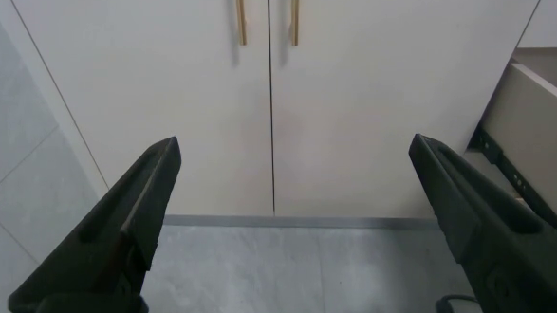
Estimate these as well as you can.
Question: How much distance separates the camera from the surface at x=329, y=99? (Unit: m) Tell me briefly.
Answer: Roughly 0.520 m.

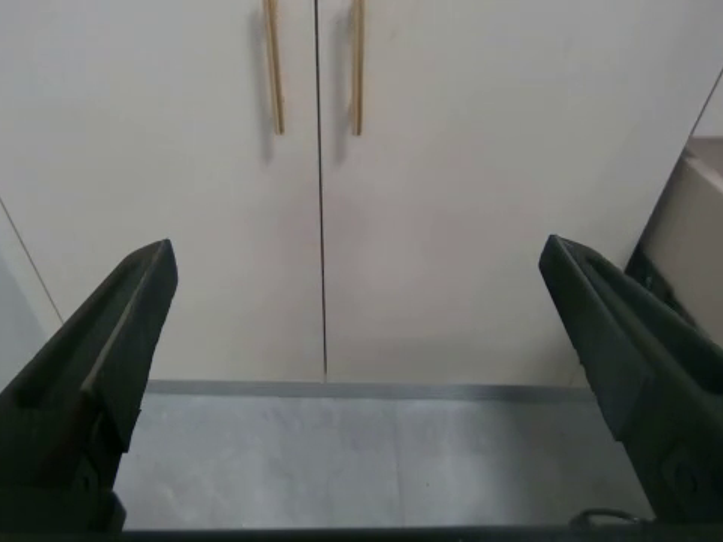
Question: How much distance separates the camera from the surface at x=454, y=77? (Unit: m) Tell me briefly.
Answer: Roughly 0.453 m.

